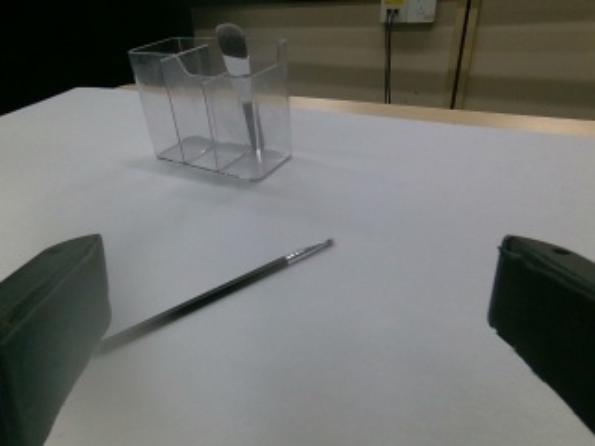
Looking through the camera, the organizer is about 13.3 in away.
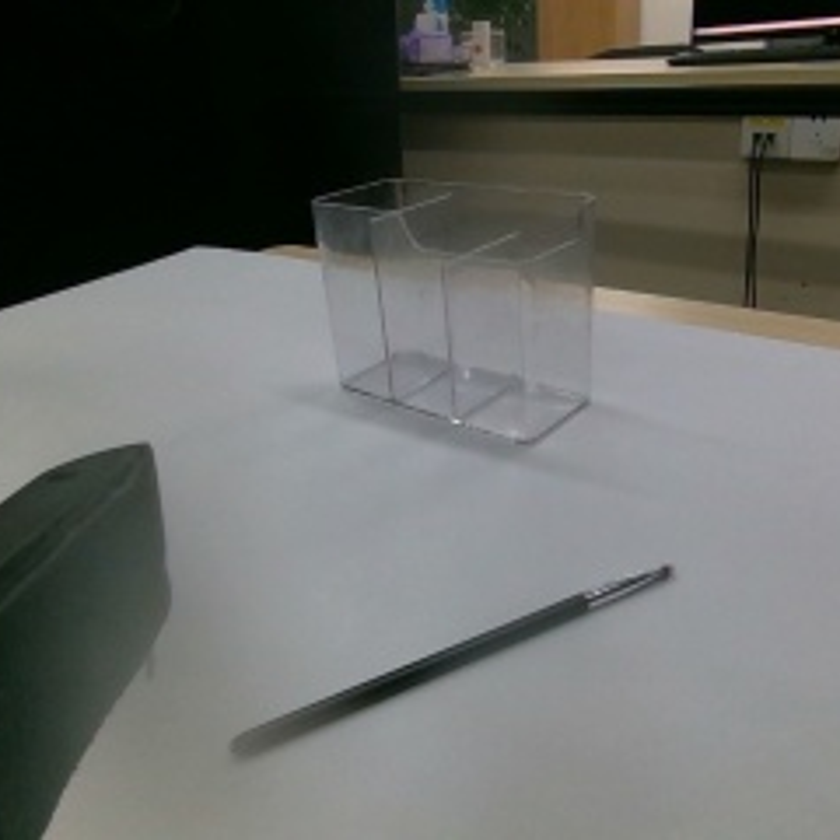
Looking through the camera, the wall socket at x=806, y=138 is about 52.9 in away.
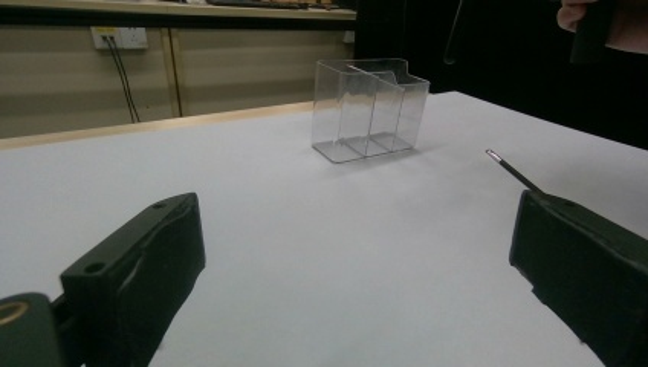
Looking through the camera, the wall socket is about 48.4 in away.
